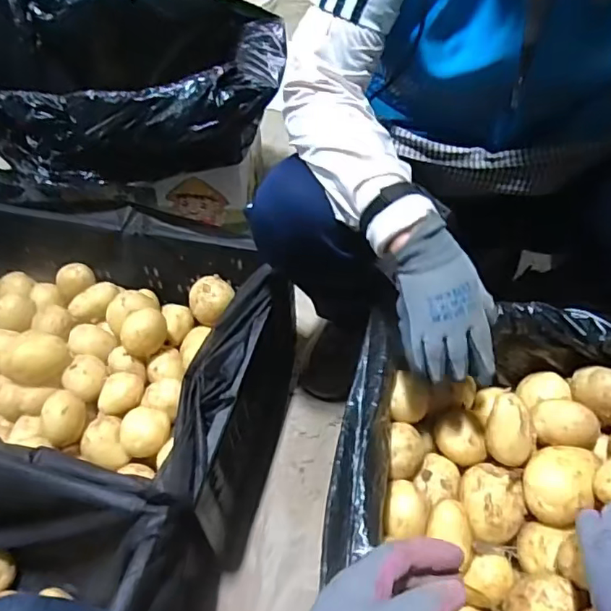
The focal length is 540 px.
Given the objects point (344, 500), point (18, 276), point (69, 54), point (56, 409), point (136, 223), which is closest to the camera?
point (344, 500)

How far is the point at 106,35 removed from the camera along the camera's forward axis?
1.017m

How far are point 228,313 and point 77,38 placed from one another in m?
0.666

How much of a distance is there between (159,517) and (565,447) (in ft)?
1.464

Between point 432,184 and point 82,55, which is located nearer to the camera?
point 432,184

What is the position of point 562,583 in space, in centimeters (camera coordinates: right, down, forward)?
(24.7, 26.8, 52.6)

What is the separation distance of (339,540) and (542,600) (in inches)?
8.02

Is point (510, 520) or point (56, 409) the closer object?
point (510, 520)

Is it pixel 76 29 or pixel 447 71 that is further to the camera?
pixel 76 29

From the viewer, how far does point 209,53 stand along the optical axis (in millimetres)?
1025

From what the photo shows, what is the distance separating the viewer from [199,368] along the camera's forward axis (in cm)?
64.5

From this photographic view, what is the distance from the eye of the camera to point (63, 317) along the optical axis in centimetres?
83.6

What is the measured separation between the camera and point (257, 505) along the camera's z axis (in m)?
0.772

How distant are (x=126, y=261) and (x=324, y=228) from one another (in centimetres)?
41.2

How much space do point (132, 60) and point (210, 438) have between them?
799mm

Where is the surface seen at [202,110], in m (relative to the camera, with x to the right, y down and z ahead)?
(-0.163, -0.308, 0.853)

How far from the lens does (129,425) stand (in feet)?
2.315

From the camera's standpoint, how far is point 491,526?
585 millimetres

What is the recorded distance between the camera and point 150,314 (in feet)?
2.535

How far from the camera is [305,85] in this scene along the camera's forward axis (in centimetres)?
58.0

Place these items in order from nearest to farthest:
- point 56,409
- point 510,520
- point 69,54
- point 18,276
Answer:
point 510,520, point 56,409, point 18,276, point 69,54

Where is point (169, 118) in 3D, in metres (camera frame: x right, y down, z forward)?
(-0.216, -0.296, 0.854)

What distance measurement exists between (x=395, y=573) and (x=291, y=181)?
390 mm
